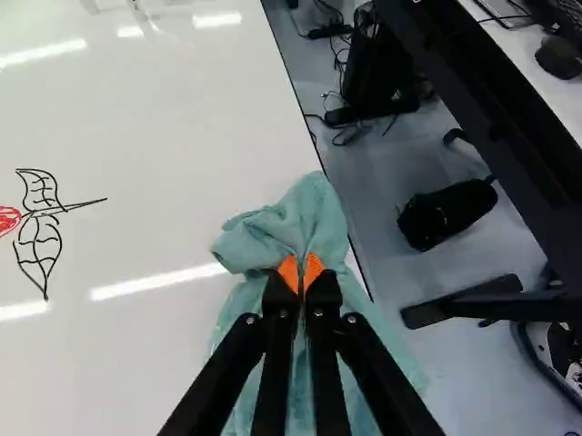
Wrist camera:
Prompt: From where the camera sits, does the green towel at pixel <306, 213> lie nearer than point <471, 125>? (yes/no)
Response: Yes.

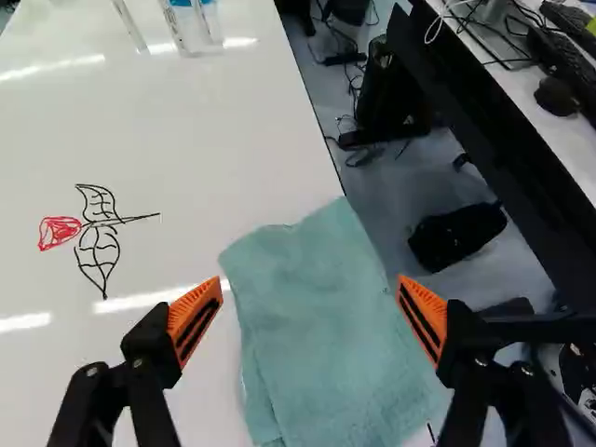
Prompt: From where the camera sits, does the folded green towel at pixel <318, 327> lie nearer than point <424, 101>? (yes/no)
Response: Yes.

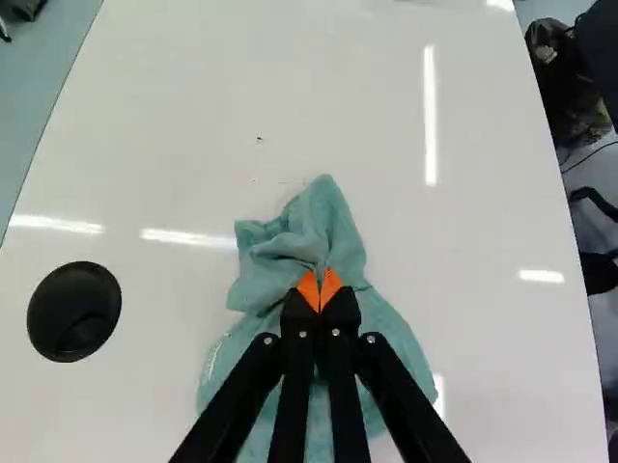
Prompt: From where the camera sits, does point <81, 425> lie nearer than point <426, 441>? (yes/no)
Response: No.

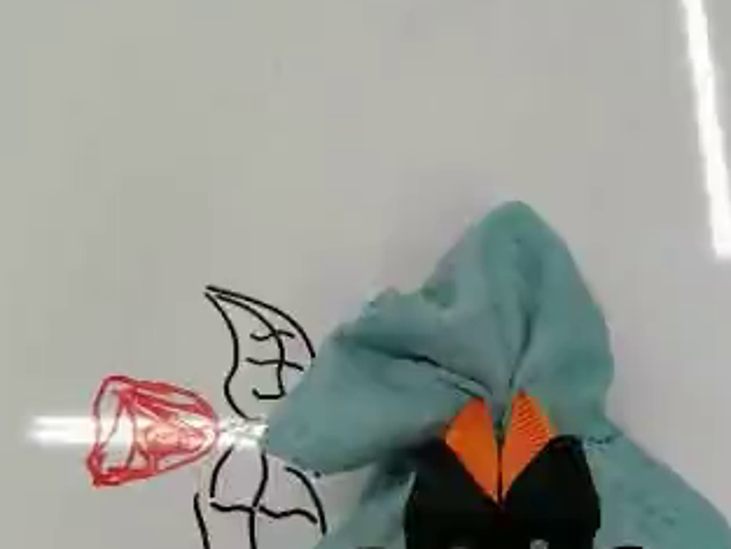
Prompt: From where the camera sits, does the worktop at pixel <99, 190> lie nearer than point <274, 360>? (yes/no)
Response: No.

